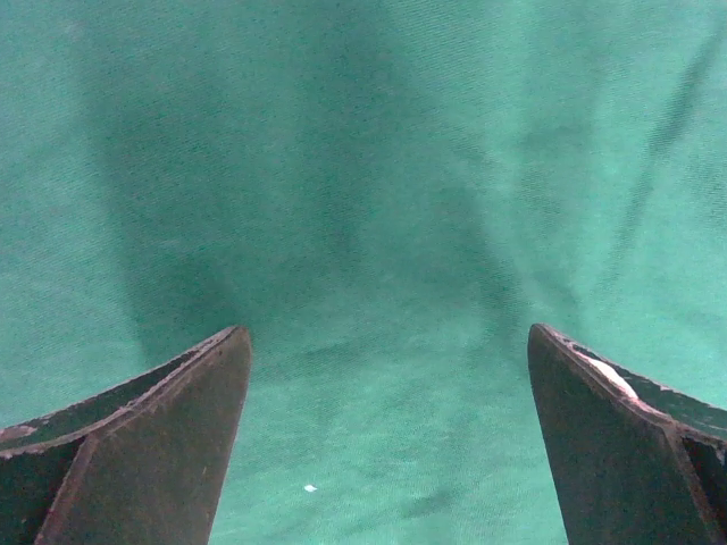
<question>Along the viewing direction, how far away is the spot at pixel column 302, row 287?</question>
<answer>About 154 millimetres.</answer>
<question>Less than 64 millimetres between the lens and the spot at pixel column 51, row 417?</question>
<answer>No.</answer>
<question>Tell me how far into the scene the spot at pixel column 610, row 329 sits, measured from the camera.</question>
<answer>About 175 millimetres.</answer>
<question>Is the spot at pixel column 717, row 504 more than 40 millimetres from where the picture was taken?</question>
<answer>Yes.</answer>
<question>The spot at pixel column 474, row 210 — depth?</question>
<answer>About 154 millimetres.</answer>
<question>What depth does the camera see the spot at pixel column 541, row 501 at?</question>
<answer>About 196 millimetres.</answer>
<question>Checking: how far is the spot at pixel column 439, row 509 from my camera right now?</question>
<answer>About 189 millimetres.</answer>
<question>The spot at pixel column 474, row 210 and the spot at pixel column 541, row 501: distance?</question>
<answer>About 127 millimetres.</answer>
